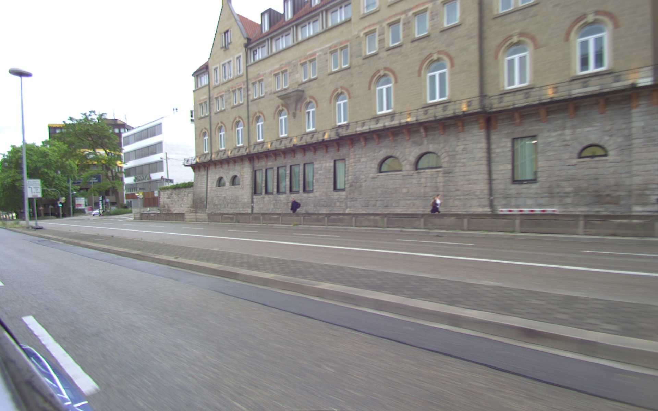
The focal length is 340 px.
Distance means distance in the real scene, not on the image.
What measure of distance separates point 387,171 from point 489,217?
8368 millimetres

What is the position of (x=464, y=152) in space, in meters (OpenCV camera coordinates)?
(7.74, -2.75, 18.87)

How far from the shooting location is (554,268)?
286 inches

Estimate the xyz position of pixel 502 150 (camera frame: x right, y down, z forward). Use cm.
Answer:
(948, -278, 1814)

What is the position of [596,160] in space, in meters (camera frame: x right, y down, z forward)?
(12.39, -1.96, 15.54)

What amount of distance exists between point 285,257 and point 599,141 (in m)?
15.3

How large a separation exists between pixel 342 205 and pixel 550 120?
13491 mm

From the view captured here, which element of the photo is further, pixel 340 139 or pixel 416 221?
pixel 340 139

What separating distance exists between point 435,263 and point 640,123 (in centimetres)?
1323

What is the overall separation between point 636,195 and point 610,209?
1.05m

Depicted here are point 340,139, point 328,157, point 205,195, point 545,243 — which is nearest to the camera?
point 545,243

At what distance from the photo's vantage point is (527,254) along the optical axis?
9248 millimetres

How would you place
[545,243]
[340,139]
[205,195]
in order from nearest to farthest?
[545,243] < [340,139] < [205,195]

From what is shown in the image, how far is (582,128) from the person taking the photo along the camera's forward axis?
1589cm

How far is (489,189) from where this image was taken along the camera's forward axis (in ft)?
59.6

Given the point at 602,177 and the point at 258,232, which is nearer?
the point at 602,177

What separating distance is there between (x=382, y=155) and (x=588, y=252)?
550 inches

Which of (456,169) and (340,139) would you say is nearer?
(456,169)

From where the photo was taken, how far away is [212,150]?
3716 centimetres

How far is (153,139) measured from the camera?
6414cm

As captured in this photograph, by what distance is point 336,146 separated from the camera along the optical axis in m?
25.3

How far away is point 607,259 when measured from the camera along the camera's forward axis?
8441 mm

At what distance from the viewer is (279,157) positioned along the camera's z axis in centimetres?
2993
